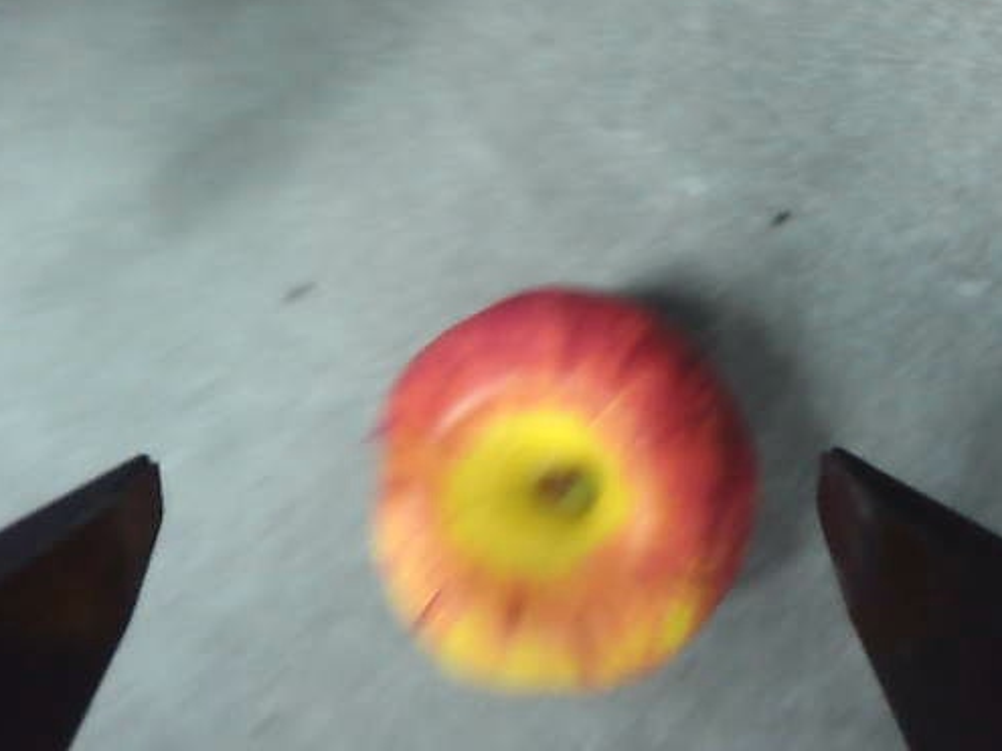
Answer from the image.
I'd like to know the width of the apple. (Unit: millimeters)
66
